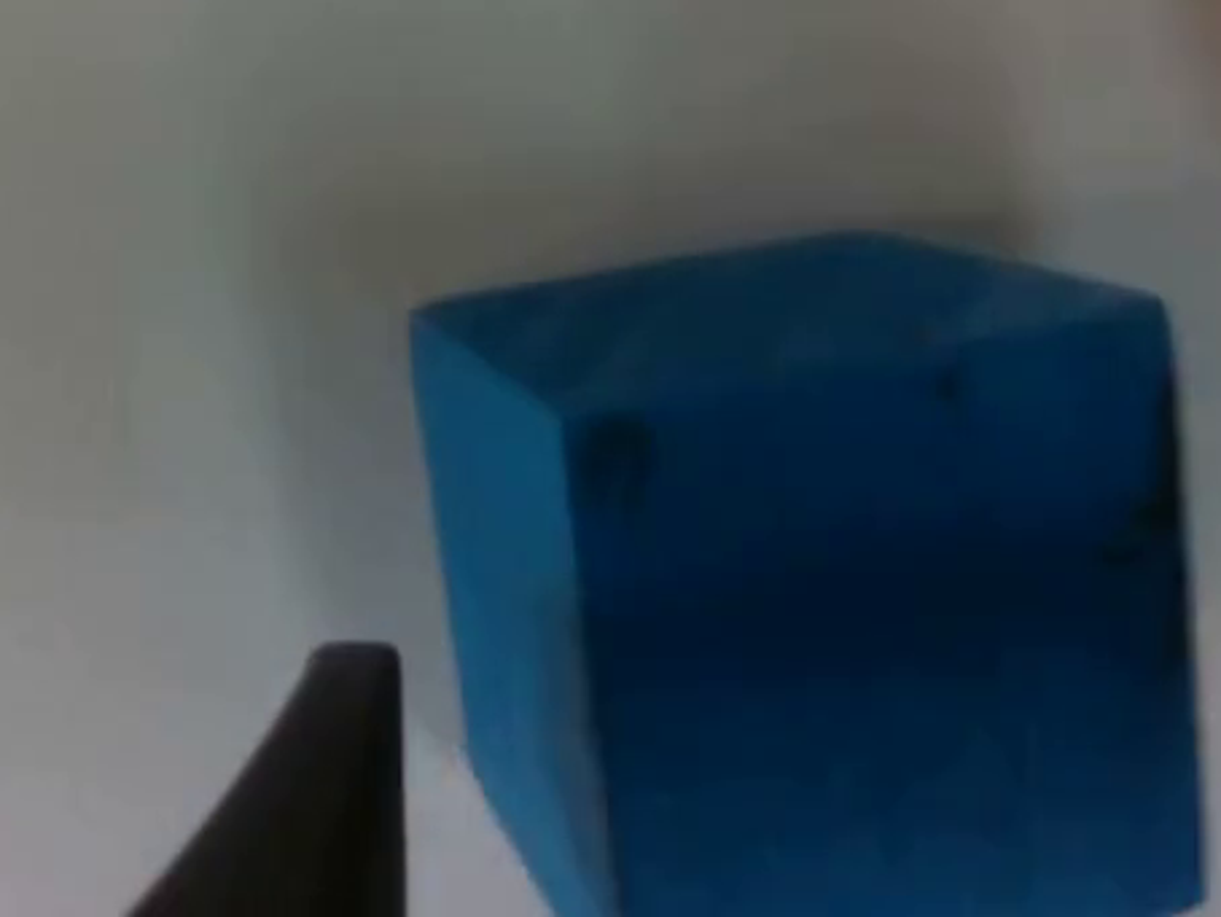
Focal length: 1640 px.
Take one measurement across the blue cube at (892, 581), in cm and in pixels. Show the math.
True span: about 6.4 cm
Edges: (451, 609), (1184, 564)
Span in the image = sqrt((1184 - 451)^2 + (609 - 564)^2) = 734 px
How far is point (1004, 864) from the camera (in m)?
0.127
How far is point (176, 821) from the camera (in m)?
0.163
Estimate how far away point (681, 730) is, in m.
0.120
